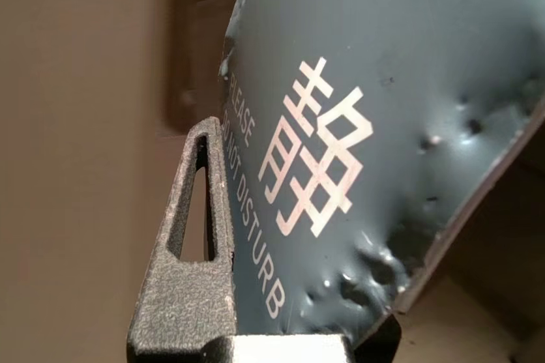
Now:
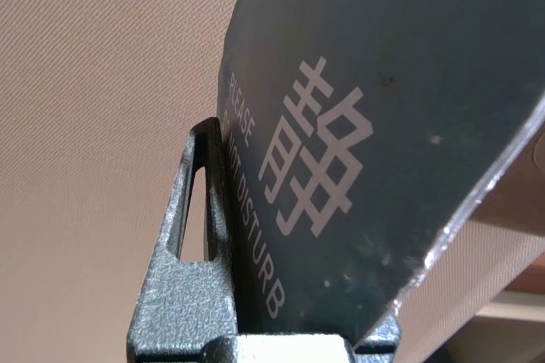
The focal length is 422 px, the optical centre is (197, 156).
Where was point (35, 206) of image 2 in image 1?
out of view
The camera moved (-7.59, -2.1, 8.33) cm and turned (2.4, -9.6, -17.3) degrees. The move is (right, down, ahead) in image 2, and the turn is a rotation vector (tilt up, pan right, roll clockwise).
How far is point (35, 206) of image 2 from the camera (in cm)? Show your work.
Match in image 1: out of view, so can't triangulate
Depth ≈ 20.2 cm
